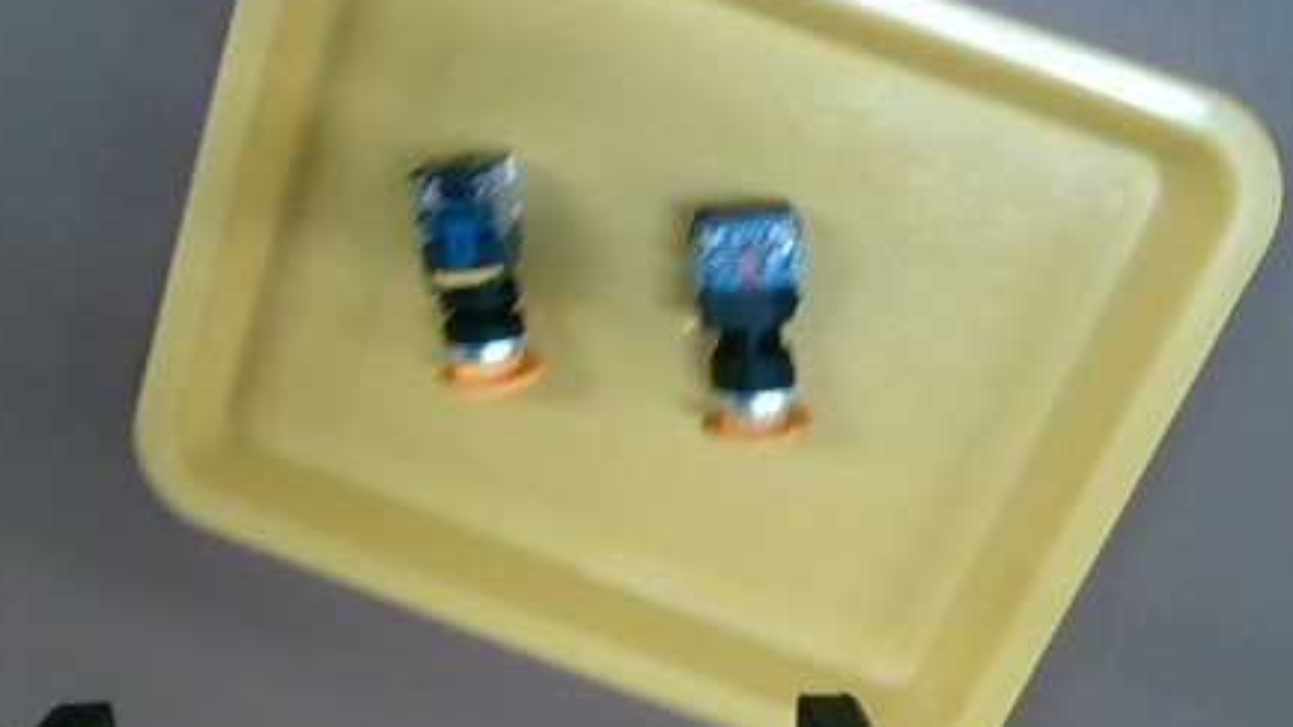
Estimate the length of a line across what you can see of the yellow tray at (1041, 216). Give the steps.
Real size ~ 32.9 cm
Edges: (206, 138), (1138, 469)
Size in the image = sqrt((1138 - 206)**2 + (469 - 138)**2) = 989 px
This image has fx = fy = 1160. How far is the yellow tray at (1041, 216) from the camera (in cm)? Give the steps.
Depth = focal length * real size / size in the image = 1160 * 32.9 / 989 = 38.6 cm
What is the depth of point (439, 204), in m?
0.38
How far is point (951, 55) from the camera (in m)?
0.35
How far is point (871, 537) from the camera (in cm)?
42.3
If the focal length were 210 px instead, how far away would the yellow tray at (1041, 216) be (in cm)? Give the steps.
Depth = focal length * real size / size in the image = 210 * 32.9 / 989 = 7.0 cm
